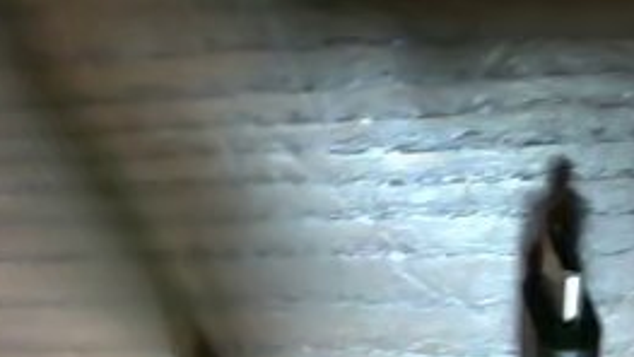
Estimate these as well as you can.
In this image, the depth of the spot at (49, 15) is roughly 6.6 cm.
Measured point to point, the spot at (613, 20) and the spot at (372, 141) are 2.3 cm apart.
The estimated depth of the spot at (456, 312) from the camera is 8.3 cm.
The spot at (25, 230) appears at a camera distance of 8.3 cm.
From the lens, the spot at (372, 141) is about 7.0 cm away.
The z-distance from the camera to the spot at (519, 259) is 7.7 cm.
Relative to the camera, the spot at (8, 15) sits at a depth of 6.6 cm.
